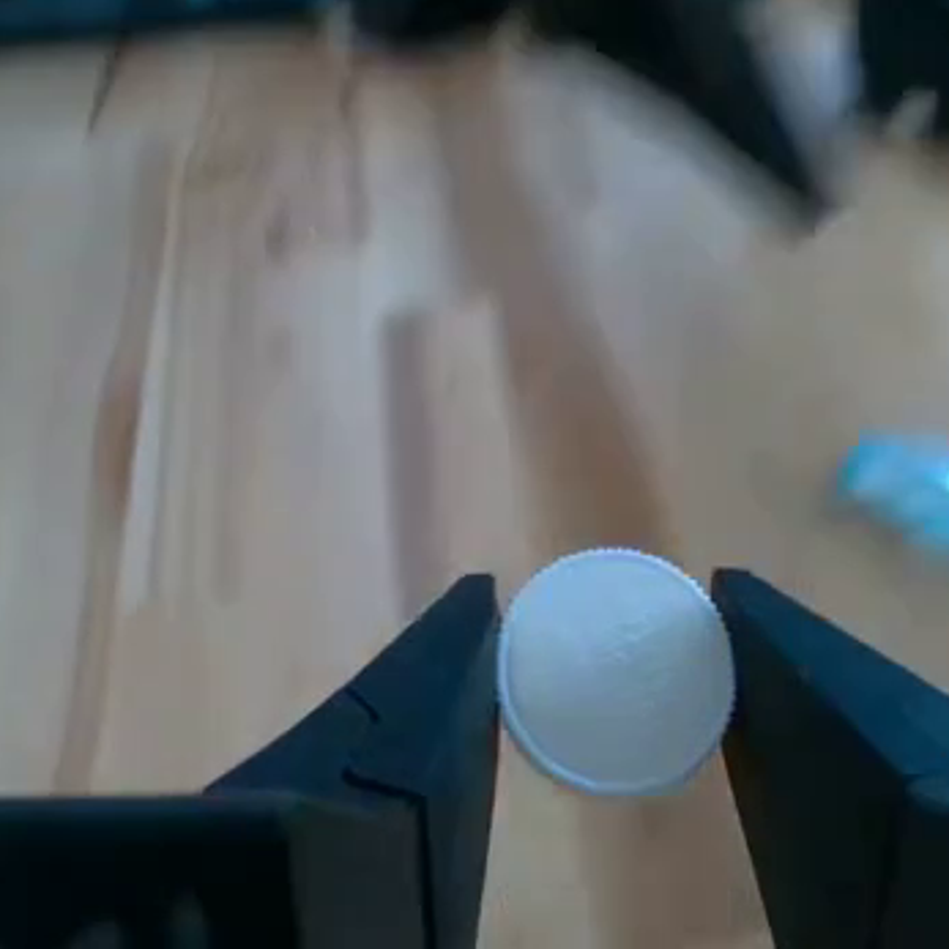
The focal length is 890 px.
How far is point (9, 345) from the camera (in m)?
0.338
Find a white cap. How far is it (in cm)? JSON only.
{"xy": [616, 671], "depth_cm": 9.2}
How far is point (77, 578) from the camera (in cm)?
27.9
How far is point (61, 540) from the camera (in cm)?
28.7
